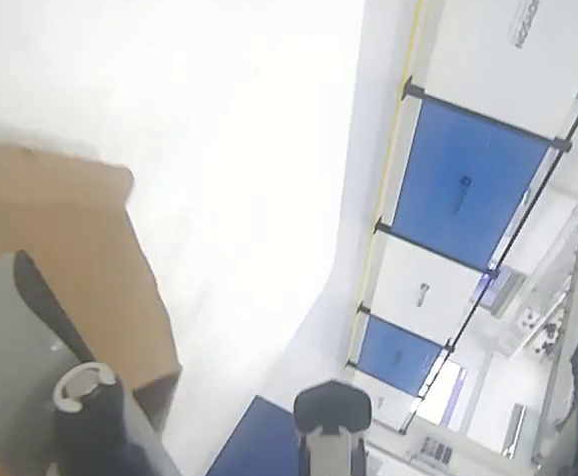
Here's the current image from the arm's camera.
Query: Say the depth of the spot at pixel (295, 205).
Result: 51.7 centimetres
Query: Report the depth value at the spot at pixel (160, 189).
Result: 30.1 centimetres
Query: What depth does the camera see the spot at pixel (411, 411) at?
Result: 580.6 centimetres
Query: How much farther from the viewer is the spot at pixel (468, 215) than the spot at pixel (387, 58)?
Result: 96.2 centimetres
